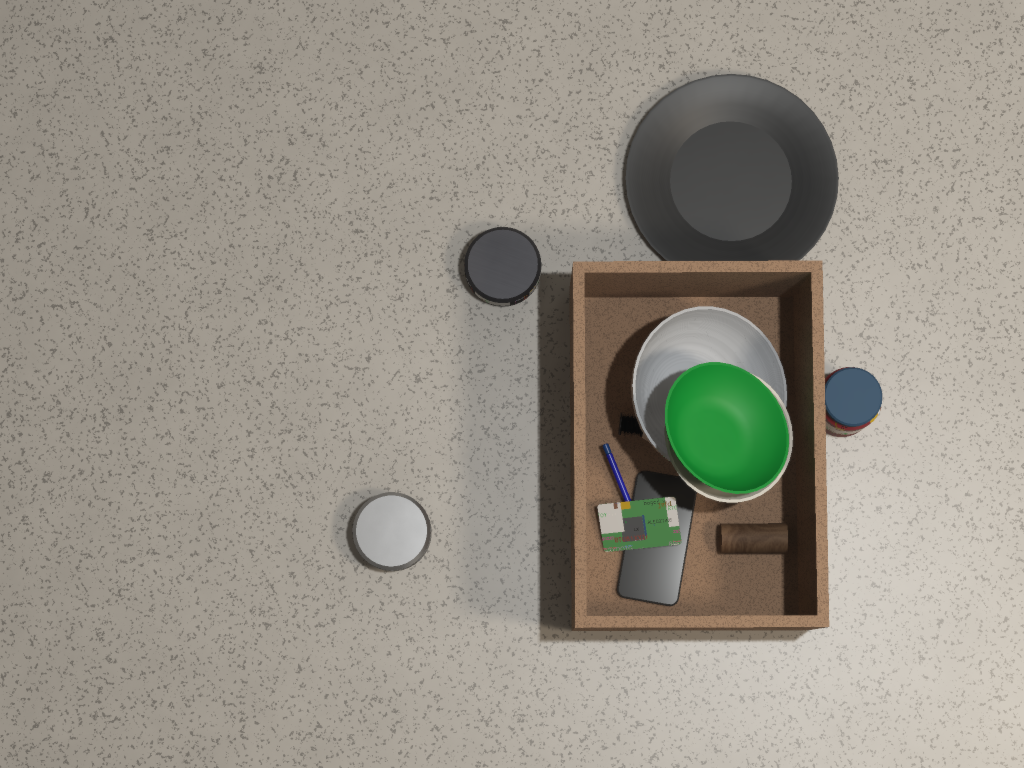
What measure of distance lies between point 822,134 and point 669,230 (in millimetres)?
201

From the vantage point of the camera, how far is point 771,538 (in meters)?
2.62

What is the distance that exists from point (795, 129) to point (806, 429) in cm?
35.8

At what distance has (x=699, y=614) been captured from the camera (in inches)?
104.06

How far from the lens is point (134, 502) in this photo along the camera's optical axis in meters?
2.66

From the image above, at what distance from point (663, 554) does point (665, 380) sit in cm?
19.3

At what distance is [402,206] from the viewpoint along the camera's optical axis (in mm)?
2701

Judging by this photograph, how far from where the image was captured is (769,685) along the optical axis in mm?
2637

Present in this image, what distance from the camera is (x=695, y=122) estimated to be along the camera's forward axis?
8.874ft

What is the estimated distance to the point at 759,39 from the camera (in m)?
2.72

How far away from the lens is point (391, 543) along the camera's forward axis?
2621mm

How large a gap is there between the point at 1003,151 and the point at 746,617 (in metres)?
0.63

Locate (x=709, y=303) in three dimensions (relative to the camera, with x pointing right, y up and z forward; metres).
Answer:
(0.219, 0.089, 2.684)

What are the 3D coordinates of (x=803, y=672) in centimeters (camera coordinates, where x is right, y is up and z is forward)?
(31.8, -31.5, 263.8)
